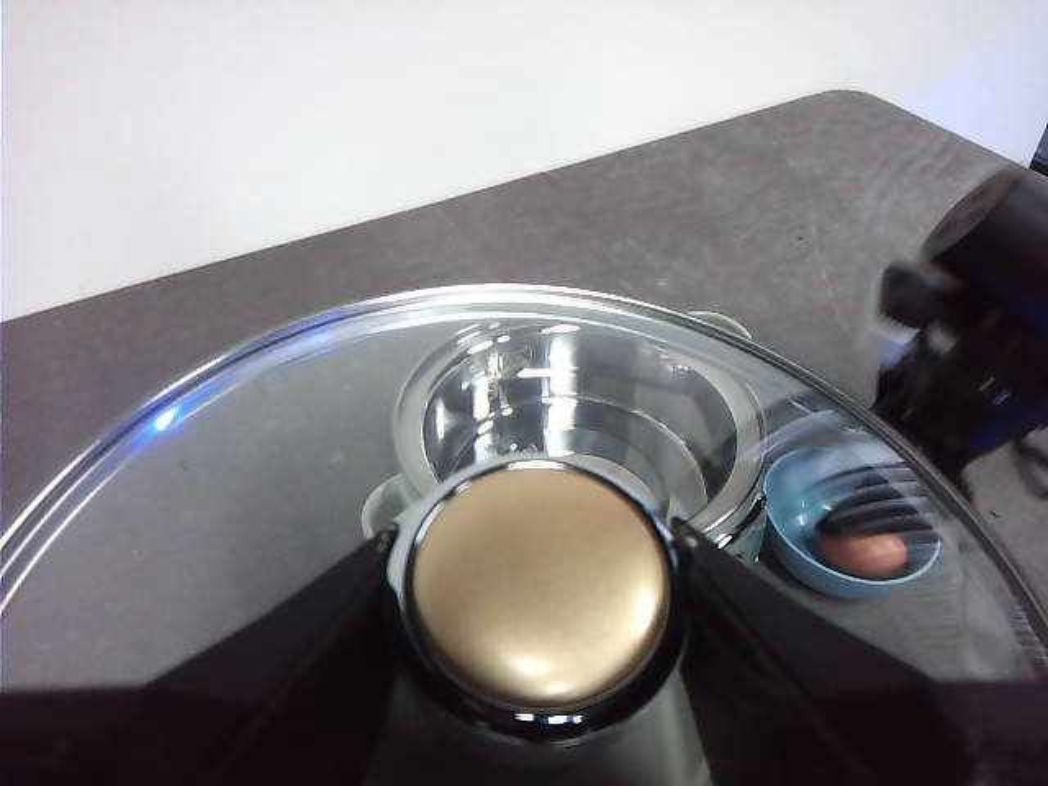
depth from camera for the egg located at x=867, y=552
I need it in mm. 500 mm
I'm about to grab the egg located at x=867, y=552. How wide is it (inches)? 1 in
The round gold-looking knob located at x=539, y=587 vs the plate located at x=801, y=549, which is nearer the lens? the round gold-looking knob
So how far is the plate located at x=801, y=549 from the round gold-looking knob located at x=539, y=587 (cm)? 45 cm
